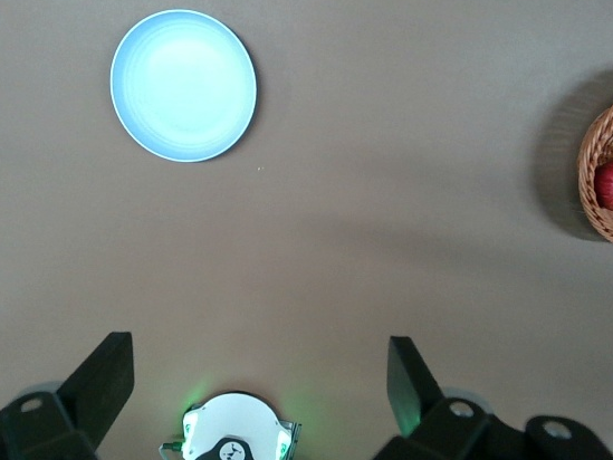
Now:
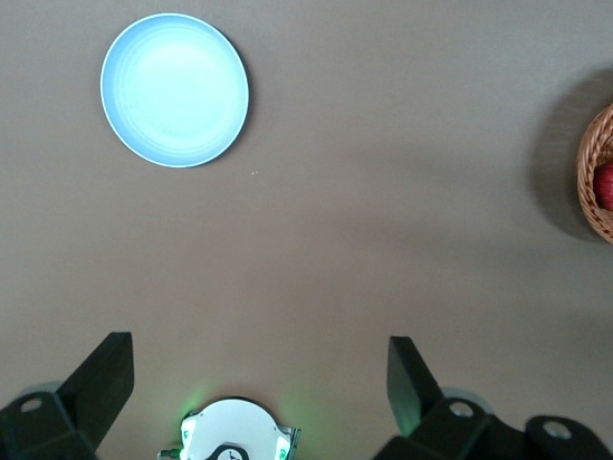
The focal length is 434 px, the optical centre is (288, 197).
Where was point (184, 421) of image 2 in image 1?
[186, 415]
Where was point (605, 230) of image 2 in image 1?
[606, 229]
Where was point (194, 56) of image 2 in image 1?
[203, 52]
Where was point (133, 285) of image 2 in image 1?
[137, 278]
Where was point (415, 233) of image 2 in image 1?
[418, 231]
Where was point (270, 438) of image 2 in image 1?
[272, 432]
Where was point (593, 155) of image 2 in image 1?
[594, 155]
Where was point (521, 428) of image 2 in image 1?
on the gripper
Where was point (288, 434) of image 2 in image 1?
[289, 429]
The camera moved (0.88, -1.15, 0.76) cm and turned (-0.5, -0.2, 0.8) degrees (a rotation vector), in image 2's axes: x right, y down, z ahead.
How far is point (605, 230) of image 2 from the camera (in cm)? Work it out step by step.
In image 1: (606, 229)
Lens distortion: small
Without the rotation = (606, 229) rotated by (0.5, 0.2, -0.8) degrees = (609, 221)
Parallax in y = 221 − 230 = -9 px, too small to triangulate
Depth by eye ≈ 54.9 cm
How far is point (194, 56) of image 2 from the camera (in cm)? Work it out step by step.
In image 1: (203, 52)
Lens distortion: small
Without the rotation = (203, 52) rotated by (0.5, 0.2, -0.8) degrees = (202, 49)
Parallax in x = 202 − 194 = 8 px, too small to triangulate
Depth by eye ≈ 57.3 cm
